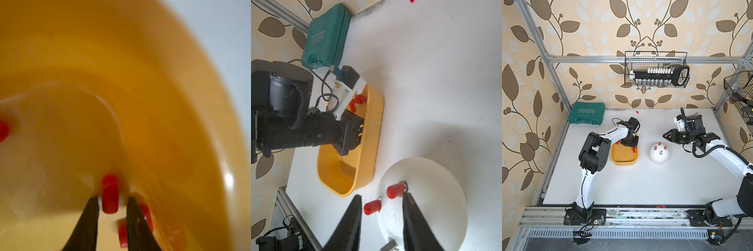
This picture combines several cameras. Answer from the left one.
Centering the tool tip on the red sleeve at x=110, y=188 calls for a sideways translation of 2 mm to the left.
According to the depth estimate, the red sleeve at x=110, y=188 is 90 mm from the camera.
